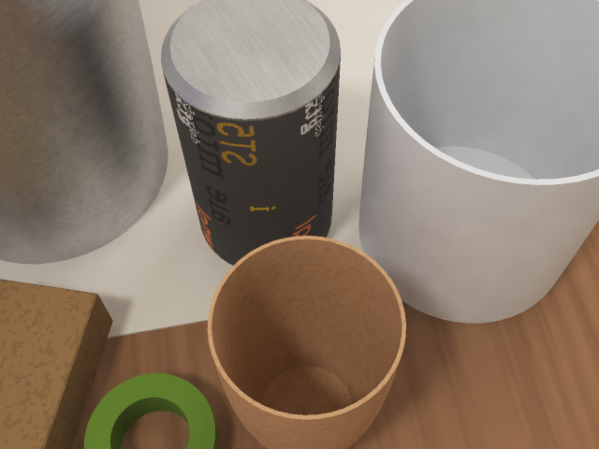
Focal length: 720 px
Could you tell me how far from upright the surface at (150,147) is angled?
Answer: 2°
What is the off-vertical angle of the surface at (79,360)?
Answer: 1°
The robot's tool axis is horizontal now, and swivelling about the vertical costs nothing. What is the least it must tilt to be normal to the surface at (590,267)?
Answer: 90°
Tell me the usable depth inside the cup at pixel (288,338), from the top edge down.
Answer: 0.095 metres
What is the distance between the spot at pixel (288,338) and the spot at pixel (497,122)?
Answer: 0.154 metres
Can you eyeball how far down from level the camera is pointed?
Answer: 59°
